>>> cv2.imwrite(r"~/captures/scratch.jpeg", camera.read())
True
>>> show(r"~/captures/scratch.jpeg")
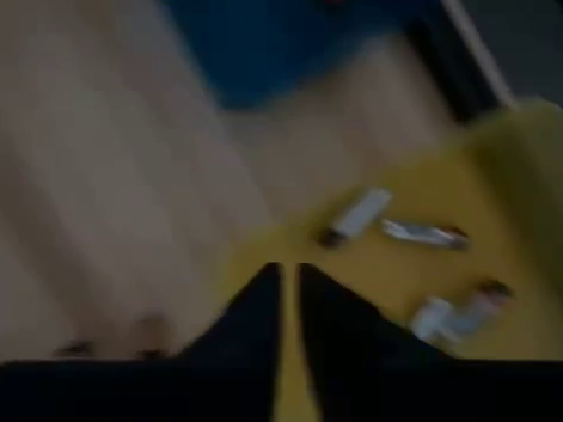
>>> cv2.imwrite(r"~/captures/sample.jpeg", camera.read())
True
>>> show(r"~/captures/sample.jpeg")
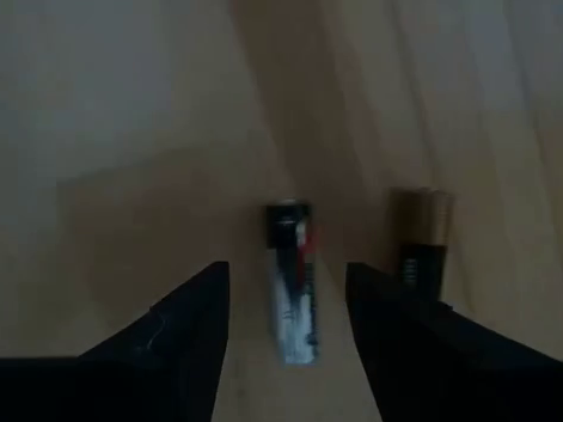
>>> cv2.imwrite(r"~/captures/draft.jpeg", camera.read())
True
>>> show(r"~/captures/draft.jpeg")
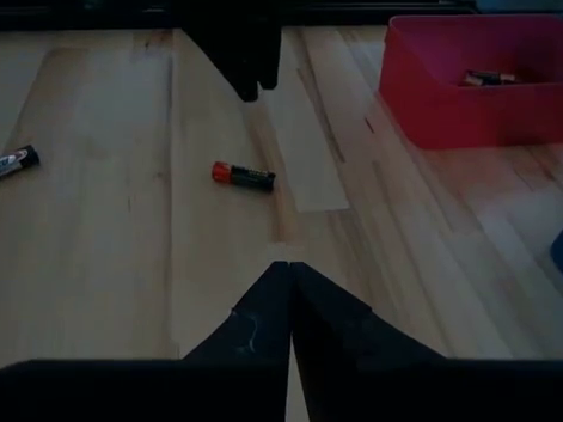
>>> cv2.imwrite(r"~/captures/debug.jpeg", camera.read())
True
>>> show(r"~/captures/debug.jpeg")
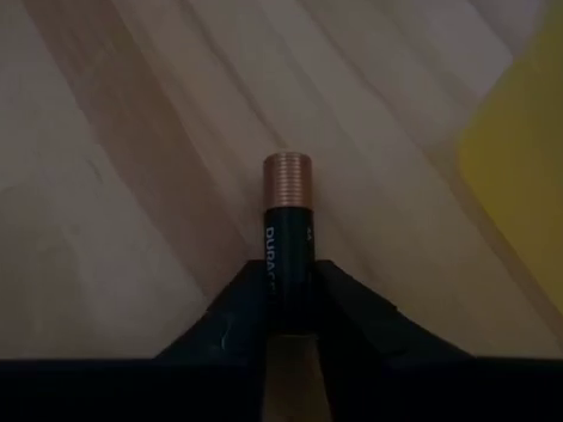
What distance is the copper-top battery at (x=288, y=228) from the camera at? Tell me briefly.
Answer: The camera is 9.6 cm from the copper-top battery at (x=288, y=228).
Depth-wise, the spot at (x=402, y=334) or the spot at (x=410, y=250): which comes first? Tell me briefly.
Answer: The spot at (x=402, y=334) is nearer.
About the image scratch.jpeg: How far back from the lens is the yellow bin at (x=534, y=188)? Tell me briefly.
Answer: 23.1 cm, roughly.
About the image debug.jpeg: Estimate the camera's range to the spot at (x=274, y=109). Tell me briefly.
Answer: That's 12.1 cm.
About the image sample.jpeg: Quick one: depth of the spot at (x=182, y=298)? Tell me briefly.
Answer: It's about 7.9 cm away.
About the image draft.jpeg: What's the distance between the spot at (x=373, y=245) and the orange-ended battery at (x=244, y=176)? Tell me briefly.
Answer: Looks like 10.8 cm.
